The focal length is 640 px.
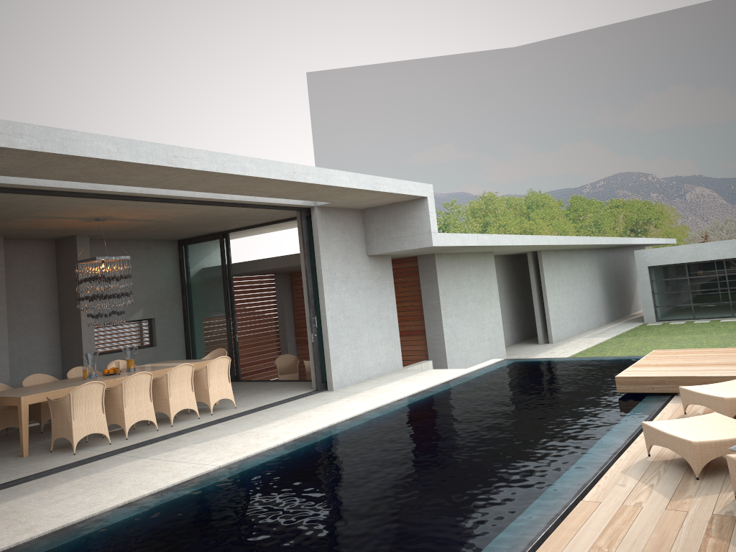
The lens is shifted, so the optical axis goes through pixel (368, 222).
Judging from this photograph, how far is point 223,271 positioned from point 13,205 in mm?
5851

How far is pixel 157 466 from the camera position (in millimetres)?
7051

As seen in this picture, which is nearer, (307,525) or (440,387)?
(307,525)

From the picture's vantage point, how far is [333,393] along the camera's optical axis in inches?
426

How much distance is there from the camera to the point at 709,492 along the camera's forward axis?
15.0 ft

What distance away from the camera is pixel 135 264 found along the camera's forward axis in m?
13.7

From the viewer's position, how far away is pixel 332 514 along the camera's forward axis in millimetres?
4968

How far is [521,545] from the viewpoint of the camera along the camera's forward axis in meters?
4.04

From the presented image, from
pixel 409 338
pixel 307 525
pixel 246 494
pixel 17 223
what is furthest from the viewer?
pixel 409 338

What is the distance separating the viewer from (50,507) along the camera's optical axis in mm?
5896

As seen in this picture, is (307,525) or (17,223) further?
(17,223)

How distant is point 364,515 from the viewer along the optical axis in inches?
192

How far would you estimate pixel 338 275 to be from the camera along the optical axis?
11642 mm

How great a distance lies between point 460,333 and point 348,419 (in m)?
7.09

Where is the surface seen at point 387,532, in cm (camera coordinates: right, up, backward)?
(13, -219, -449)

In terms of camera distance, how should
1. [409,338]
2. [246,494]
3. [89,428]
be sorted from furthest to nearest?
[409,338]
[89,428]
[246,494]

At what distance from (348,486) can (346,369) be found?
19.1ft

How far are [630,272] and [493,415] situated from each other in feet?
80.5

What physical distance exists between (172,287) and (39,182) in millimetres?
7396

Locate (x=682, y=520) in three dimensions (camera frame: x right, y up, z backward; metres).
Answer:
(2.06, -1.95, -4.16)

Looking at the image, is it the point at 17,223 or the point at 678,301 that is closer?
the point at 17,223

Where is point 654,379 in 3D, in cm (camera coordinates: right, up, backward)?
(360, -197, -799)

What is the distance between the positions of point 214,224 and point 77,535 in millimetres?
7888
